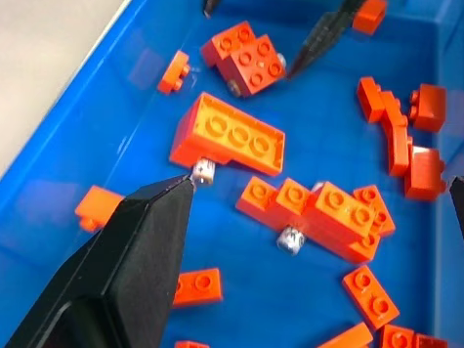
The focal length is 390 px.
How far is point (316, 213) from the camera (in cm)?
18.4
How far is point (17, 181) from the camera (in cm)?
17.4
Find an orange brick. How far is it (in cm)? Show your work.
Position in the image: (361, 284)
Opposite edges: (352, 271), (387, 323)
Apparent size = √((387 - 352)² + (323 - 271)²) = 63 px
Physical size ≈ 3.0 cm
Depth = focal length × physical size / apparent size = 390 × 3.0 / 63 = 18.6 cm
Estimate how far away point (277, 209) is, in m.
0.199
